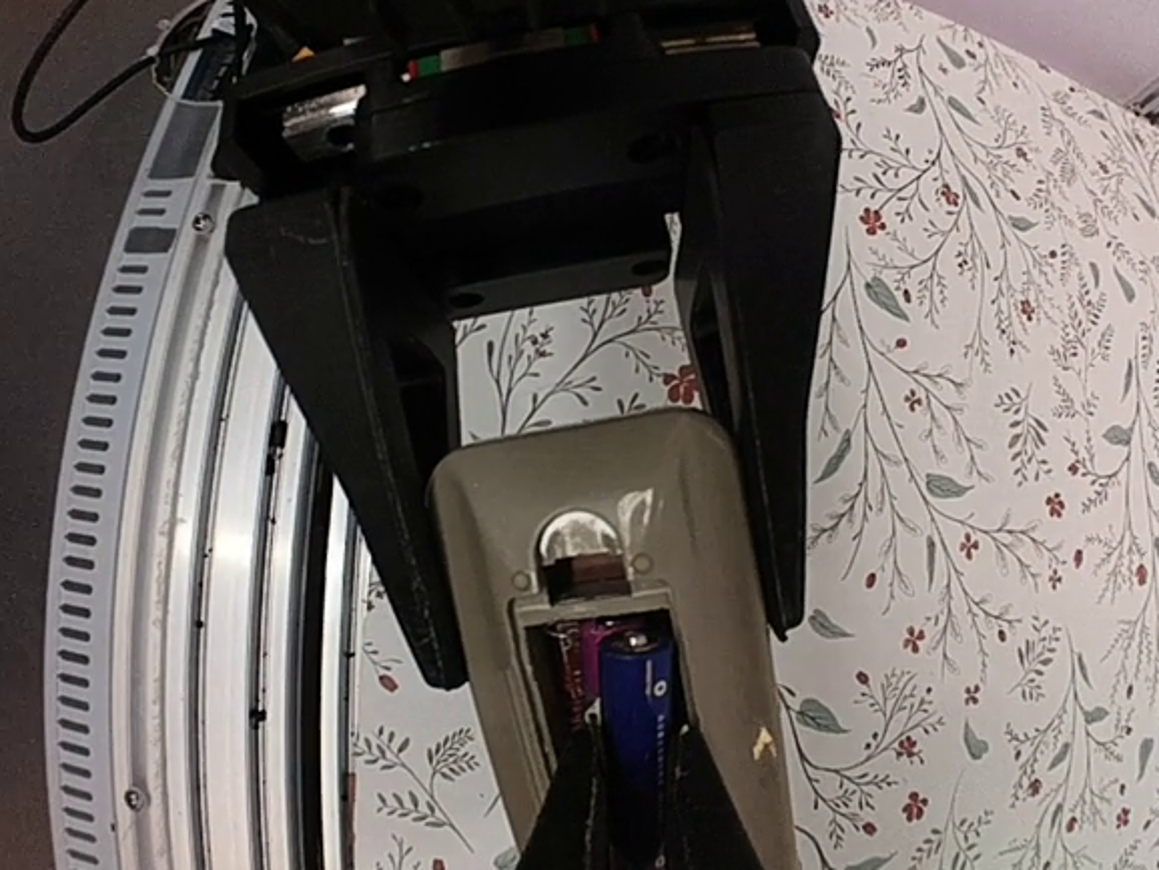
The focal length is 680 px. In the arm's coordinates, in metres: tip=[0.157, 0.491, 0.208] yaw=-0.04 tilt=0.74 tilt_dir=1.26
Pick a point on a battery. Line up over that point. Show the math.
Battery: pixel (636, 658)
Spot straight below the gripper: (638, 754)
Error right in the picture: about -0.003 m
Error up in the picture: about 0.016 m
Picture right, in the arm's axes = (cos(yaw), sin(yaw)) = (cos(-0.04), sin(-0.04)) = (0.999, -0.040)
Picture up, in the arm's axes = (-sin(yaw), cos(yaw)) = (0.040, 0.999)
Move = error right * picture right + error up * picture up = -0.003 * (0.999, -0.040) + 0.016 * (0.040, 0.999) = (-0.002, 0.016) m
Target = tip + move = (0.157, 0.491) + (-0.002, 0.016) = (0.155, 0.507) m
Distance to move = sqrt((-0.002)^2 + 0.016^2) = 0.016 m
Lined up already (within 0.02 m)? 0.016 < 0.02, so yes
